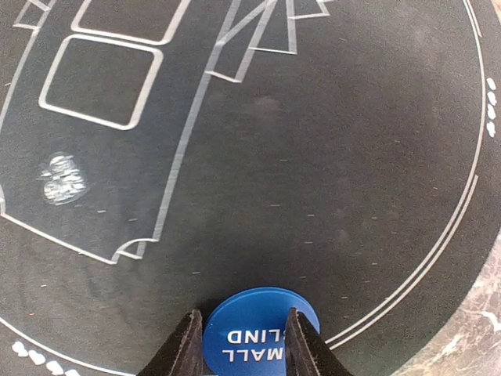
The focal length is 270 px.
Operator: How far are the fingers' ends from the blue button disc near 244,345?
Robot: 8 millimetres
